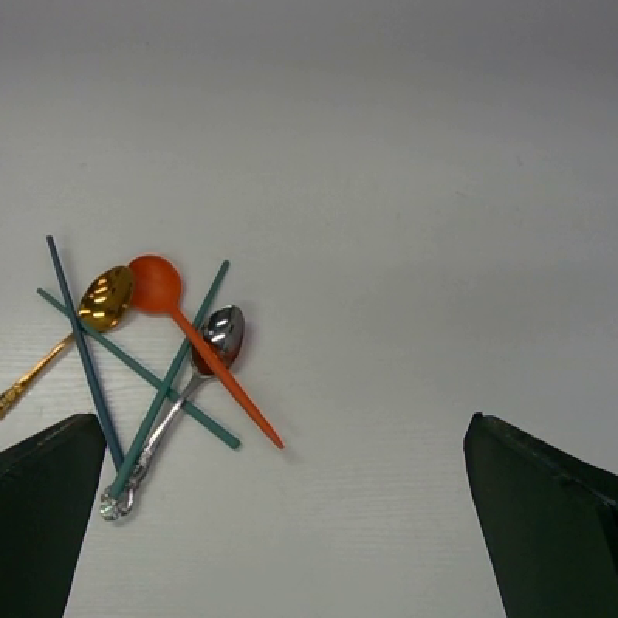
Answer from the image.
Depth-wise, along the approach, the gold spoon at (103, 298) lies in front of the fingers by 22.0 cm.
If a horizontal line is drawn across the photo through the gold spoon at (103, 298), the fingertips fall below it.
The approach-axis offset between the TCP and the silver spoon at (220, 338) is 19.2 cm.
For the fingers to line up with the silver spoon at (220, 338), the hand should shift 4.1 cm left.
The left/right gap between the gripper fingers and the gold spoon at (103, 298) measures 12.5 cm left.
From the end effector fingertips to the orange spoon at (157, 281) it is 31.0 cm.
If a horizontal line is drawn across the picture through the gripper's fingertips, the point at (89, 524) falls below it.
